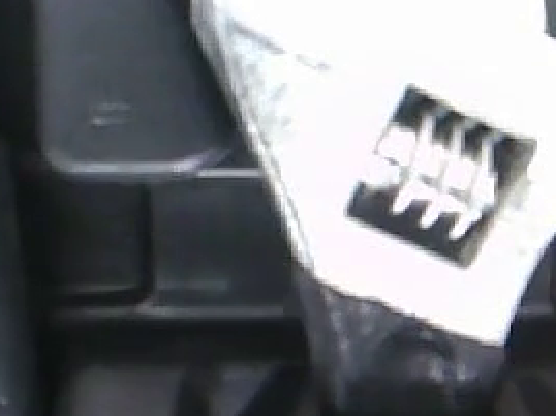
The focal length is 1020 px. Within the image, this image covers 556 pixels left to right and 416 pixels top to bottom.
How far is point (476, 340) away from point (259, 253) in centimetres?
3.7

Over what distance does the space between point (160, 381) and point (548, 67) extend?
0.213 feet

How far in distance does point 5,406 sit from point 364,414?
48mm

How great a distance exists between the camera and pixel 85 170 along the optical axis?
0.397 feet

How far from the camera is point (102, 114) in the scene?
0.390 ft

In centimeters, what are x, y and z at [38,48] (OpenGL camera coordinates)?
(-2.7, 1.8, -11.7)

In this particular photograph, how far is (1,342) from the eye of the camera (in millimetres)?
128

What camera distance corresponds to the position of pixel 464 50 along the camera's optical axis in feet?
0.34

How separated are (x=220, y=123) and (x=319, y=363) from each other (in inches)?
1.22

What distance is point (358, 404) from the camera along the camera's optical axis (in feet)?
0.35

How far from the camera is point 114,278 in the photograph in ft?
0.45

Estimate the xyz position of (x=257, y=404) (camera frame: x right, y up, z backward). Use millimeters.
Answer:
(-2, -20, -105)

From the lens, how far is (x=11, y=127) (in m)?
0.12

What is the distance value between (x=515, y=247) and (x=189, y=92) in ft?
0.14

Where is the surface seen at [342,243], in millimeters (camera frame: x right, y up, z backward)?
(7, -4, -105)

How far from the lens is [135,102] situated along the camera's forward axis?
0.389ft

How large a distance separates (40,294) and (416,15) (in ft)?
0.21

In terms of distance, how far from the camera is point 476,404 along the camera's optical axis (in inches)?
4.25
